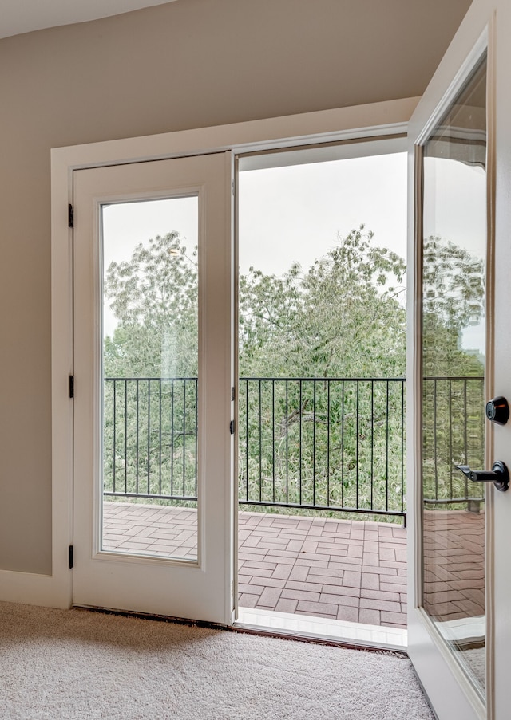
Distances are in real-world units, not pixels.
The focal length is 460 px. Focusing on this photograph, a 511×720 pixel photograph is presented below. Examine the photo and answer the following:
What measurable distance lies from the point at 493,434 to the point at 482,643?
530mm

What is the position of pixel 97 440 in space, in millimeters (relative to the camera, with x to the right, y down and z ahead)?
(-761, 387, 2221)

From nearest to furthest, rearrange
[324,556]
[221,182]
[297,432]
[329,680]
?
[329,680] → [221,182] → [324,556] → [297,432]

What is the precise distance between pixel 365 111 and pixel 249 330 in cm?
275

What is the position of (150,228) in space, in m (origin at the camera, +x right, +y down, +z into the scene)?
(-0.49, -0.62, 2.17)

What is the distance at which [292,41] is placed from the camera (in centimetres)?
195

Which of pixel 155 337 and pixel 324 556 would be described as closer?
pixel 155 337

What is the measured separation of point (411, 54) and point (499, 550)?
1.81 meters

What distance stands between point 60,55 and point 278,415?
115 inches

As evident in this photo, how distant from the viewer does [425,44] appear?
1810 millimetres

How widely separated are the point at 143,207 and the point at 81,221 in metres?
0.32

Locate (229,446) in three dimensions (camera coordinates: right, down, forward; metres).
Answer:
(-0.11, 0.38, 2.04)

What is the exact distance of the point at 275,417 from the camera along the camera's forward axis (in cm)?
406

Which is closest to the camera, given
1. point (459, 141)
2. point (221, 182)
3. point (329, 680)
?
point (459, 141)

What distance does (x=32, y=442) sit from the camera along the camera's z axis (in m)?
2.29

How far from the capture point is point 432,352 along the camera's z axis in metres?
1.56

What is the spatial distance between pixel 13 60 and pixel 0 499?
2.21 meters

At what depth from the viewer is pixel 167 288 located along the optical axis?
215cm

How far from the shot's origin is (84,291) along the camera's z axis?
2.22 metres

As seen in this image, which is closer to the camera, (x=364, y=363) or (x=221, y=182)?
(x=221, y=182)

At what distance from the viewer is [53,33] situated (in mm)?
2256

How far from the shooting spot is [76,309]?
7.32 ft

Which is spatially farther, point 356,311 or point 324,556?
point 356,311
